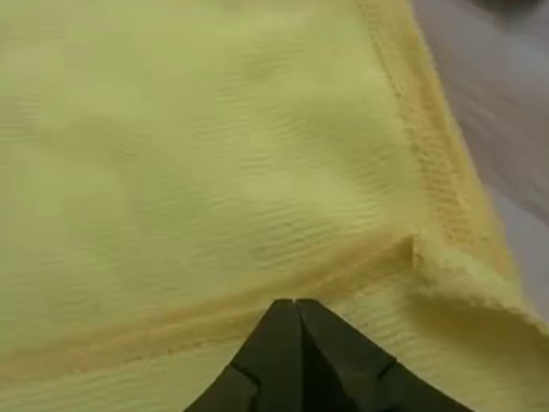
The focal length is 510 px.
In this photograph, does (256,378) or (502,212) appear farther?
(502,212)

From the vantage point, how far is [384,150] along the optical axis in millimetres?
128

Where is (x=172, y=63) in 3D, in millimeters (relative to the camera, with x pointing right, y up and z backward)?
(-29, 40, -146)

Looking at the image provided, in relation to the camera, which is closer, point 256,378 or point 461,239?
point 256,378

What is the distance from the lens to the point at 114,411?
0.10 metres

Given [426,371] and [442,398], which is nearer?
[442,398]

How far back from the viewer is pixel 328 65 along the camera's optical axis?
0.14 meters

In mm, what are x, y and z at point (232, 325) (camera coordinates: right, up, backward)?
(-9, -27, -112)

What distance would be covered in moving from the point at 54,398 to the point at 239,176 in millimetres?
66

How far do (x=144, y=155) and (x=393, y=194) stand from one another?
0.208 ft

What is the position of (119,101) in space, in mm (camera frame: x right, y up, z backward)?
(-43, 29, -141)

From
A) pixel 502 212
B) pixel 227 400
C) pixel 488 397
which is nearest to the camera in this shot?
pixel 227 400

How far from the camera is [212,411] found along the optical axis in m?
0.06

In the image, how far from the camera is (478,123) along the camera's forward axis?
136mm

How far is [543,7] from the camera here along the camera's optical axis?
0.504 feet

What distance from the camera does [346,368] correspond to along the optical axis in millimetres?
74

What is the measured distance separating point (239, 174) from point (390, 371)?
0.07 metres

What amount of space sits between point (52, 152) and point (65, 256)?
1.21 inches

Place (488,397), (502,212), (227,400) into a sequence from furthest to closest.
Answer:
1. (502,212)
2. (488,397)
3. (227,400)

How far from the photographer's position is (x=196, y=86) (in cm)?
14.2

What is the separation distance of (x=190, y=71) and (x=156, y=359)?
7.9 cm

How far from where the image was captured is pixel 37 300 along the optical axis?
0.12 metres

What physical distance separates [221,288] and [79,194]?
45mm
